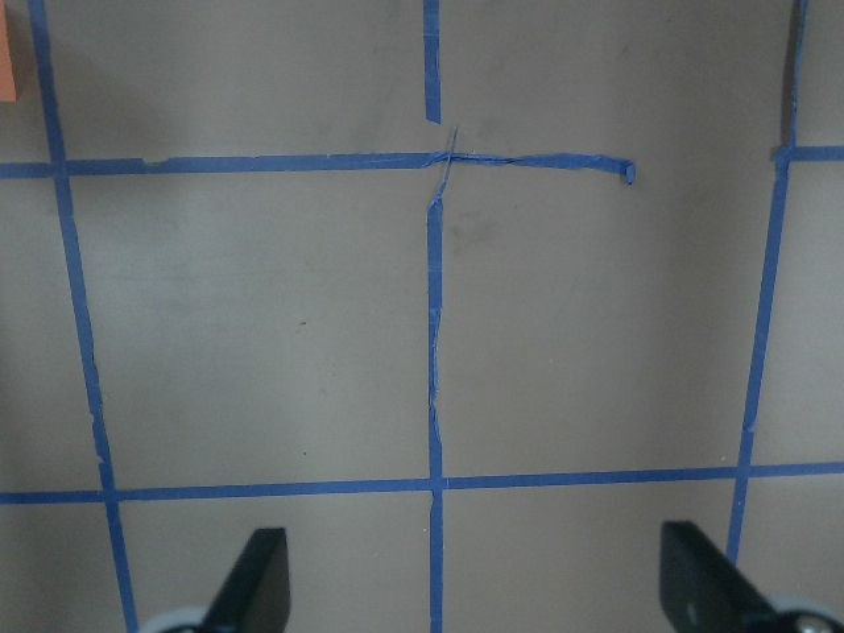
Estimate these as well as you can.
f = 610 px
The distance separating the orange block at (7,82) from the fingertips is 0.402 m.
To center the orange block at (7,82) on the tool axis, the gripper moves 0.273 m left and 0.181 m up.
